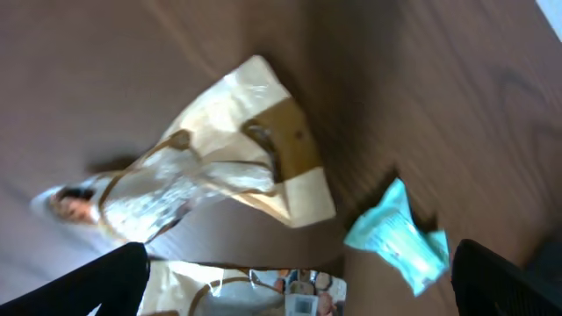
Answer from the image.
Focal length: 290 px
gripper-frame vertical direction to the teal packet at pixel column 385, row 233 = down
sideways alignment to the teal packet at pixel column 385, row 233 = right by 10.4 centimetres
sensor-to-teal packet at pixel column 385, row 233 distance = 28.8 centimetres
